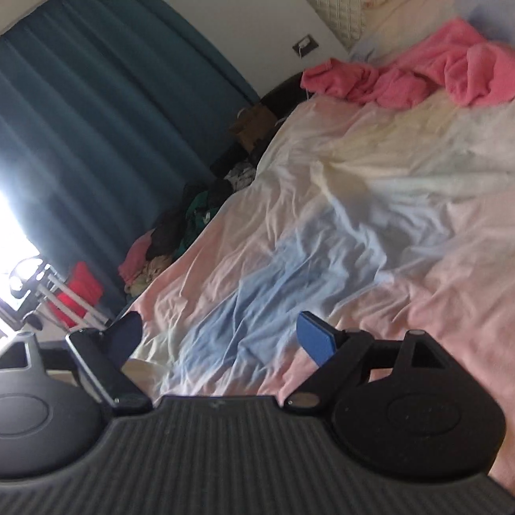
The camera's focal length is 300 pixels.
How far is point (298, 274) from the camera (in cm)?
45.1
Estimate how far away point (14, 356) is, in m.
0.067
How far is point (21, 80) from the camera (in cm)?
137.0
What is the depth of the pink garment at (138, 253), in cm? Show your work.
Real span ≈ 29.5 cm
Opposite edges: (123, 279), (151, 234)
Span in pixels = sqrt((151 - 123)^2 + (279 - 234)^2) = 53 px
Depth = focal length * real span / span in pixels = 300 * 29.5 / 53 = 167.0 cm
